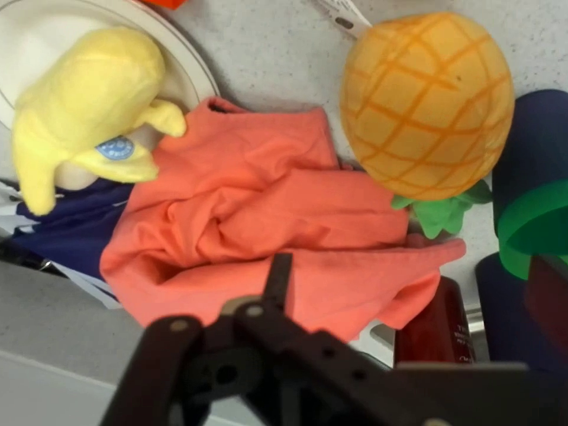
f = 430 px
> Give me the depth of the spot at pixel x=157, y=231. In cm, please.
32
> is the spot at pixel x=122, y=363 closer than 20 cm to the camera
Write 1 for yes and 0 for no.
0
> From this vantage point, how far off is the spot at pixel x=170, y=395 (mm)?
88
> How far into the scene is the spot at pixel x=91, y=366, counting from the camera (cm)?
50
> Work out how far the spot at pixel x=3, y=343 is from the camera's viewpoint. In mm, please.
446
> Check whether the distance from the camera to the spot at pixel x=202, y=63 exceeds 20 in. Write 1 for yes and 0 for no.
0
